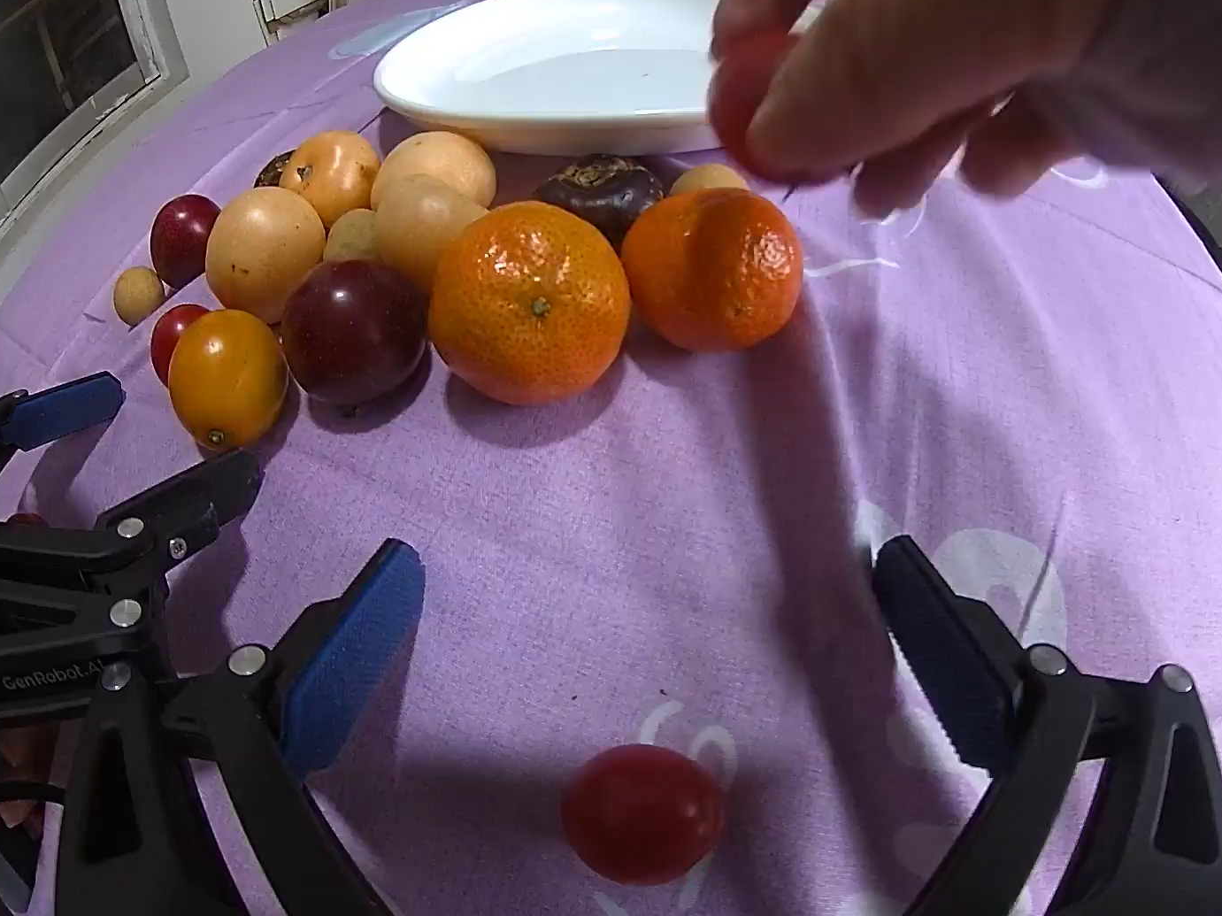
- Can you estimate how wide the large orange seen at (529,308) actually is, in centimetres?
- Something like 4.5 centimetres.
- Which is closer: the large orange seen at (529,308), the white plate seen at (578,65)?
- Looks like the large orange.
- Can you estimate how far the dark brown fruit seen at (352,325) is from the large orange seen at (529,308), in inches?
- About 1.9 inches apart.
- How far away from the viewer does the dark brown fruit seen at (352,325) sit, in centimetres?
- It's roughly 11.9 centimetres from the lens.
